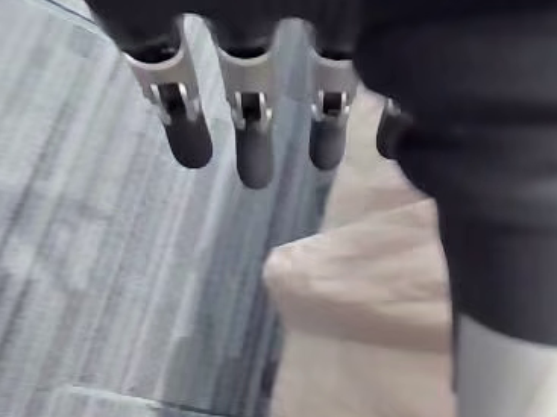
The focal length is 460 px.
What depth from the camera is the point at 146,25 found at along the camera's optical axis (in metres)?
0.088

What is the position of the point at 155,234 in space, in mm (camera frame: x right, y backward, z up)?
(-172, -656, -37)

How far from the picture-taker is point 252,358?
26.73 inches

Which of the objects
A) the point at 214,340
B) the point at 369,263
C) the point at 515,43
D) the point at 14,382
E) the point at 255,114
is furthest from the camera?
the point at 214,340

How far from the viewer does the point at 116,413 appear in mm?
568

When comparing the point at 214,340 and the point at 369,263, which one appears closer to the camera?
the point at 369,263

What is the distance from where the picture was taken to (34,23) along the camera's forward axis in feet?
2.133

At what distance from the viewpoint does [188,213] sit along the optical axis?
2.269 ft

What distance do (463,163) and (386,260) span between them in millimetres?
233

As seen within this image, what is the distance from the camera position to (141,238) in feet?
2.118

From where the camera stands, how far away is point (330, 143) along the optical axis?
0.163m

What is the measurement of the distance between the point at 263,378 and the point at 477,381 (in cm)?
65.5

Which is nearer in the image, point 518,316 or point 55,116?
point 518,316

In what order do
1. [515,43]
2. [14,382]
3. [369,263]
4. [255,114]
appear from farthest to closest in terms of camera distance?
[14,382] > [369,263] > [255,114] > [515,43]

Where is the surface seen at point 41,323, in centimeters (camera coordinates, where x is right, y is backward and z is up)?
(-28.1, -55.5, -13.8)

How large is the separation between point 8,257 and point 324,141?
0.524 m

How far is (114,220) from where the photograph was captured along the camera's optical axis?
0.634 m

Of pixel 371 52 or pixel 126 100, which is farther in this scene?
pixel 126 100

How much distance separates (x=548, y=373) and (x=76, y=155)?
0.653 metres

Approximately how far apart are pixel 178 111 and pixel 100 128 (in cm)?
55.9

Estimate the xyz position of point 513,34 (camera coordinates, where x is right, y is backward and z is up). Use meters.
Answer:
(0.025, -0.048, 0.018)

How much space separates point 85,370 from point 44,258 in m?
0.146

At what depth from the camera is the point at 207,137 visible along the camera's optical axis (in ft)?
0.541
